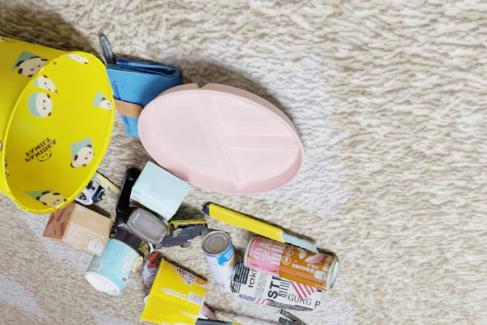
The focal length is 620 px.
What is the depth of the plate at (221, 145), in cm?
84.2
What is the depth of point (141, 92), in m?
0.847
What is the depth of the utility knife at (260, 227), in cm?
101.9
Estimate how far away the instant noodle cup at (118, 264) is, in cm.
126.8
